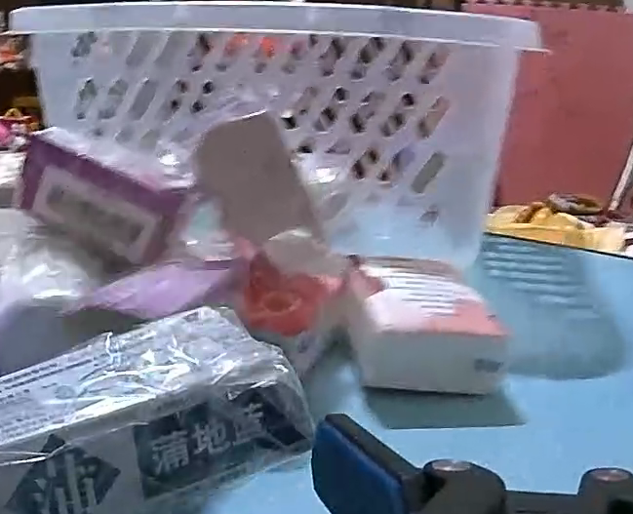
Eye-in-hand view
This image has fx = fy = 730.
Guess how far the purple carton at (102,195) is from the lens. (in cm)
Answer:
25.5
Nearer to camera: the point at (232,253), or the point at (384,134)?
Answer:
point at (232,253)
how far away is the point at (620,251) from the camera in this shot
(in cm)
Answer:
111.9
How much more remote from the camera is the point at (613,44) than the point at (2,407) in cm?
Answer:
254.2
Depth of the point at (406,369) from the viewer in cm?
Answer:
25.1
